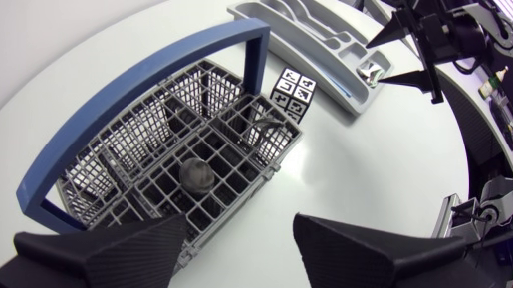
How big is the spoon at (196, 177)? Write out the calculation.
Actual span ≈ 3.0 cm
Edge pixels: (185, 162), (207, 193)
Span in pixels = √((207 − 185)² + (193 − 162)²) = 38 px
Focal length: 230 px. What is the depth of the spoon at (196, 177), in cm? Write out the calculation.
Depth = focal length × actual span / span in pixels = 230 × 3.0 / 38 = 18.2 cm
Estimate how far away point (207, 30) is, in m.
0.12
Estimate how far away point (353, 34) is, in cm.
48.4
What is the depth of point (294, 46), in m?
0.45
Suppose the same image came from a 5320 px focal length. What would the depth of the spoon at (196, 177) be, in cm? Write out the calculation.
Depth = focal length × actual span / span in pixels = 5320 × 3.0 / 38 = 420.0 cm
